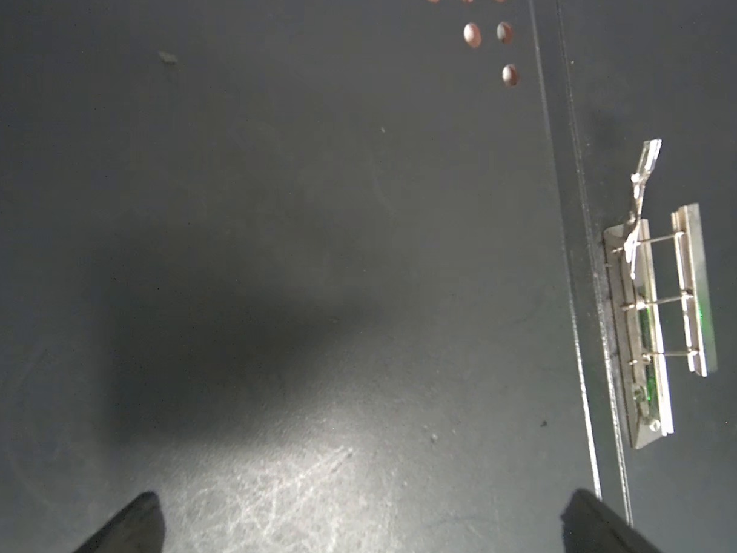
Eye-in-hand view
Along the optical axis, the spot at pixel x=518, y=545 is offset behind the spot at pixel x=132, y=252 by 5 cm.
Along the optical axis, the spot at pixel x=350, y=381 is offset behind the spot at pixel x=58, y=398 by 3 cm.
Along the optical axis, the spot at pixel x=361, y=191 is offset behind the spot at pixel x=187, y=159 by 2 cm.
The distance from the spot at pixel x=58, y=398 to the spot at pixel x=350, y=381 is 9 cm.
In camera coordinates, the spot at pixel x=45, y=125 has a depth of 12 cm.
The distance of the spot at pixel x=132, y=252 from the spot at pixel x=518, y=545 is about 19 cm.
